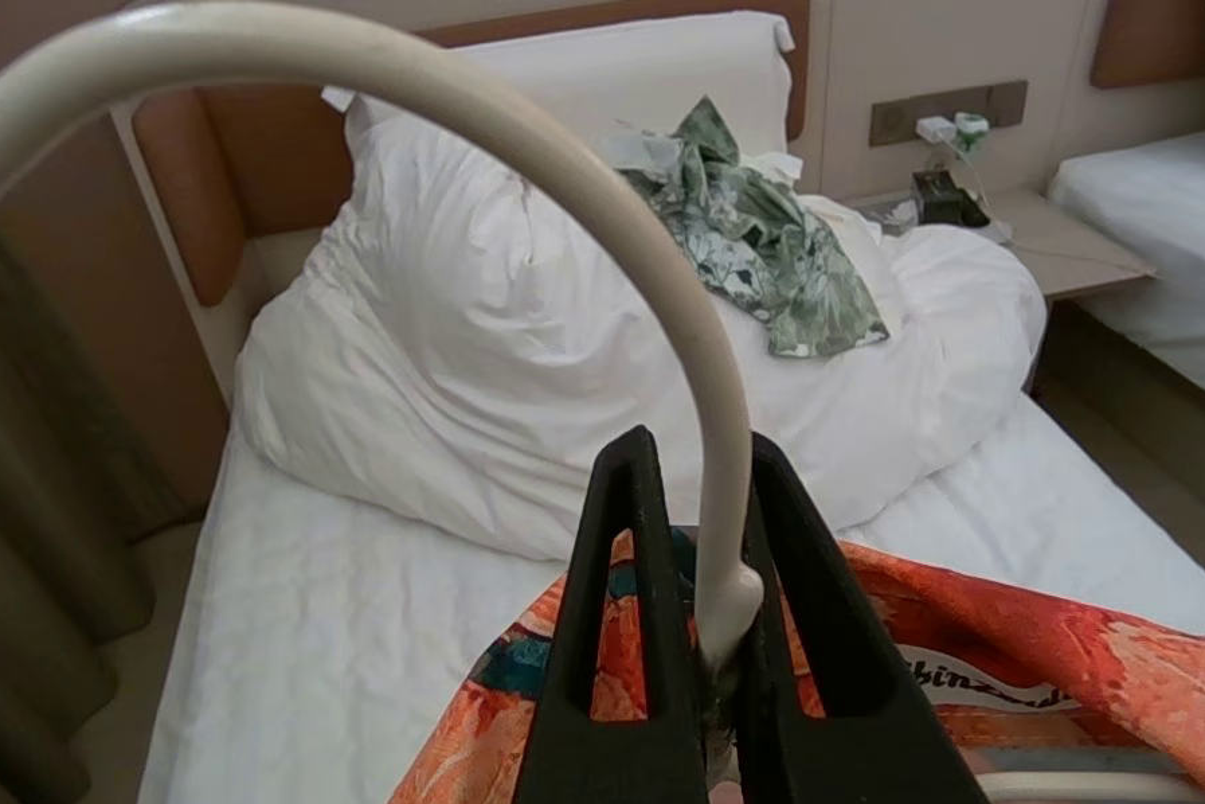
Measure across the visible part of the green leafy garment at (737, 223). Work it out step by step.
Physical span ≈ 34.5 cm
Opposite edges: (657, 135), (851, 348)
Span in pixels = √((851 − 657)² + (348 − 135)²) = 288 px
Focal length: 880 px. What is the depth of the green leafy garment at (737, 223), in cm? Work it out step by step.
Distance from the camera = focal length × physical span / span in pixels = 880 × 34.5 / 288 = 105.4 cm
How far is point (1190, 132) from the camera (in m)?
2.044
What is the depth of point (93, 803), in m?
1.593
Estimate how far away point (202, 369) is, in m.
1.918
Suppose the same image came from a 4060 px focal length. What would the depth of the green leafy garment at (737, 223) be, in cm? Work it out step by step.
Distance from the camera = focal length × physical span / span in pixels = 4060 × 34.5 / 288 = 486.4 cm
